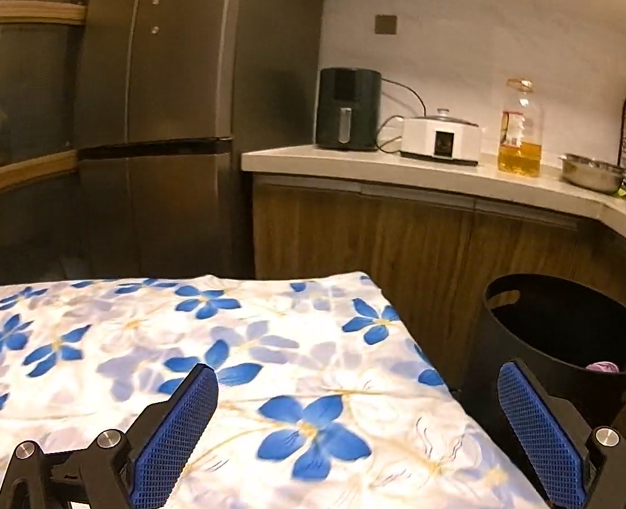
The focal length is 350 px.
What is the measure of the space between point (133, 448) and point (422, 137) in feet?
3.528

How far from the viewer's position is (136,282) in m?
0.517

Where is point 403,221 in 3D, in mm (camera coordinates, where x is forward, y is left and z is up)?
(862, -228, 86)

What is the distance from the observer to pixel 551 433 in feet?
0.210

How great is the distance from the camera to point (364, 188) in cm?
87.3

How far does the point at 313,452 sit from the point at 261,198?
0.820 metres

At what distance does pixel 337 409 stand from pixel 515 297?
299 mm

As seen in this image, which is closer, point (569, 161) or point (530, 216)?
point (530, 216)

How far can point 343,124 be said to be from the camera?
1.093m

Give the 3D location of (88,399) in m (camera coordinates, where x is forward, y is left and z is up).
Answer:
(0.264, 0.222, -0.133)

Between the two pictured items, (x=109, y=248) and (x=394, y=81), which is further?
(x=394, y=81)

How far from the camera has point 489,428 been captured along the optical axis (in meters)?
0.300

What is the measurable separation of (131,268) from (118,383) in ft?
3.009

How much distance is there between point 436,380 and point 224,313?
0.896 feet

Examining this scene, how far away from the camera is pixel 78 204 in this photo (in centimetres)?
113.1

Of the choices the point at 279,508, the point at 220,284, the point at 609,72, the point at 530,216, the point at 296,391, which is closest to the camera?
the point at 279,508

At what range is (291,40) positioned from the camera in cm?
105.0

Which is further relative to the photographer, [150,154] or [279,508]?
[150,154]

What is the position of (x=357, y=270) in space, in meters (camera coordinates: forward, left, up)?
(0.949, -0.122, -0.043)

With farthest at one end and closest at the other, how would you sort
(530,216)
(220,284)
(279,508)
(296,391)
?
(530,216) > (220,284) > (296,391) > (279,508)

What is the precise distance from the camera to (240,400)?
286 millimetres

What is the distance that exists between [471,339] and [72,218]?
1.488 meters

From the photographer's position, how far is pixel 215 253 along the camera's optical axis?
949mm
